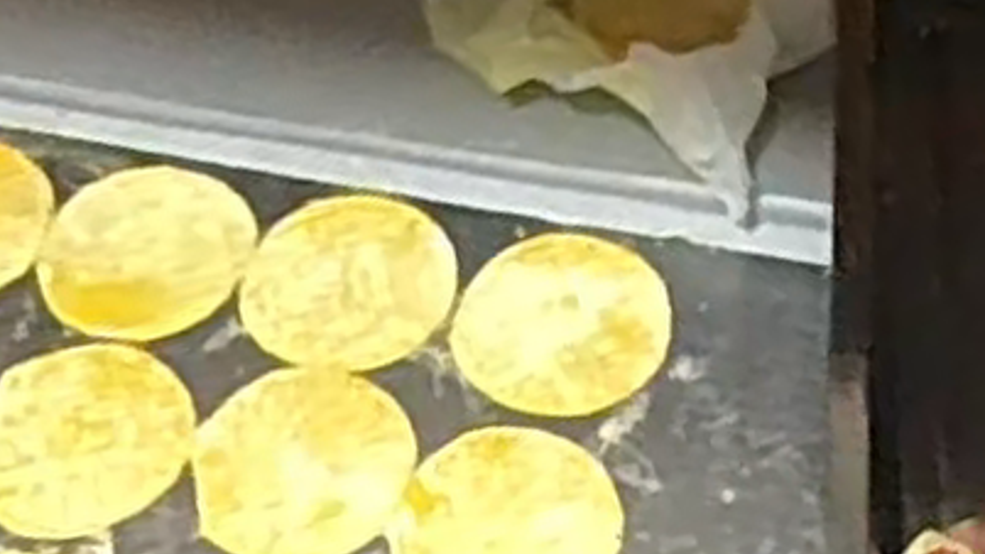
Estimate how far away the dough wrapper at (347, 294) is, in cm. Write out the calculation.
Opposite edges: (238, 287), (459, 285)
Physical size ≈ 8.8 cm
Size in the image = sqrt((459 - 238)^2 + (287 - 285)^2) = 221 px
Focal length ≈ 1770 px
Distance from the camera = focal length * physical size / size in the image = 1770 * 8.8 / 221 = 70.5 cm
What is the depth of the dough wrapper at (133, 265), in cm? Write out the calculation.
Opposite edges: (39, 253), (253, 253)
Physical size ≈ 8.6 cm
Size in the image = 253 - 39 = 214 px
Distance from the camera = focal length * physical size / size in the image = 1770 * 8.6 / 214 = 71.1 cm
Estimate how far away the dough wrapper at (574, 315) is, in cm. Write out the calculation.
Opposite edges: (448, 326), (673, 326)
Physical size ≈ 8.9 cm
Size in the image = 673 - 448 = 225 px
Distance from the camera = focal length * physical size / size in the image = 1770 * 8.9 / 225 = 70.0 cm
